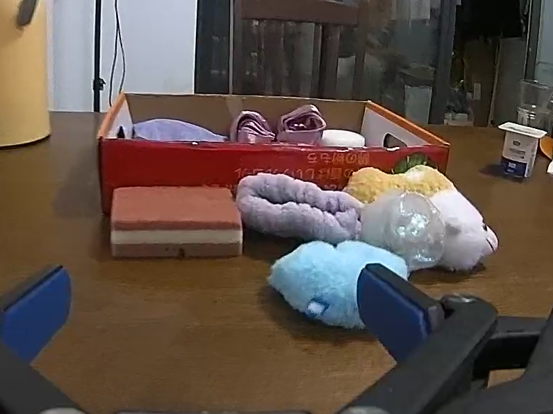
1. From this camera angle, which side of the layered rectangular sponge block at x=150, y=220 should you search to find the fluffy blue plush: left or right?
Right.
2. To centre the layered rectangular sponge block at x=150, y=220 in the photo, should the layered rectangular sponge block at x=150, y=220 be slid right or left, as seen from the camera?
Right.
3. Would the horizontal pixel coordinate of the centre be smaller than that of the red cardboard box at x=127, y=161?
No.
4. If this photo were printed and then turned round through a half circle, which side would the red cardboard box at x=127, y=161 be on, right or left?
Right.
